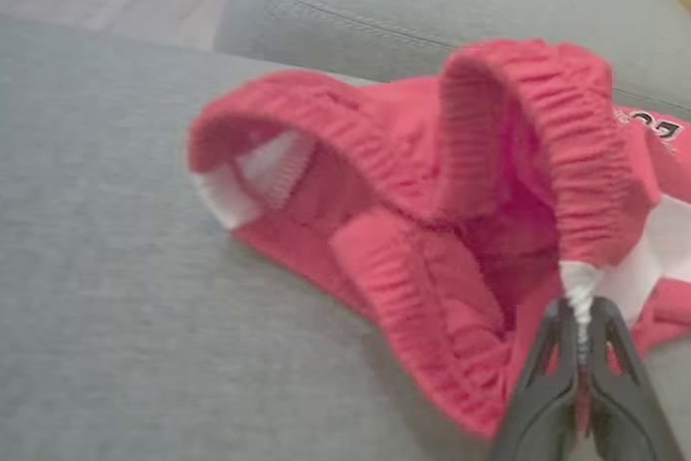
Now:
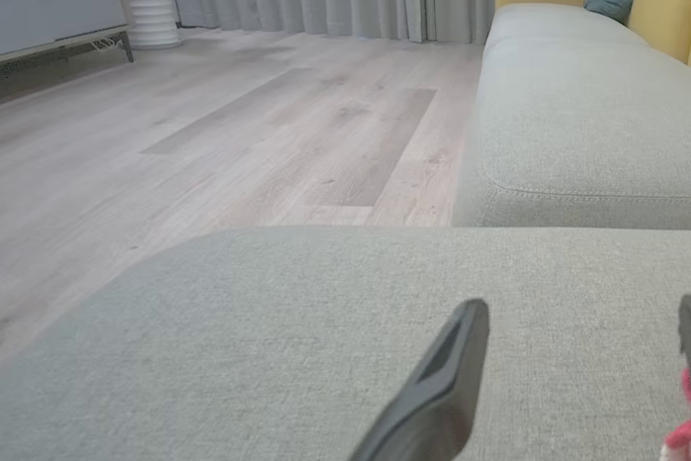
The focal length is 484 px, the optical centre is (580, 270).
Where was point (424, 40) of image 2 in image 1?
out of view
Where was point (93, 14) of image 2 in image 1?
out of view
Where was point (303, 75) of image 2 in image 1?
out of view
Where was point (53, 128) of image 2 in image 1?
out of view
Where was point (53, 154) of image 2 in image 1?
out of view
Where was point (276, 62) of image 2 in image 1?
out of view
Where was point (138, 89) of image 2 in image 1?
out of view
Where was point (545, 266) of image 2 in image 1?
hidden
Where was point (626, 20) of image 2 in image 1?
out of view
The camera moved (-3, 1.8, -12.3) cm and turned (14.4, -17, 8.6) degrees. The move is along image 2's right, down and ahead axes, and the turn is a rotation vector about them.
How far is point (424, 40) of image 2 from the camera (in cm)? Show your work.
Same point in image 1: out of view, so can't triangulate
Depth ≈ 331.2 cm
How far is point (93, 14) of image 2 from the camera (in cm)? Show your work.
Same point in image 1: out of view, so can't triangulate
Depth ≈ 199.0 cm
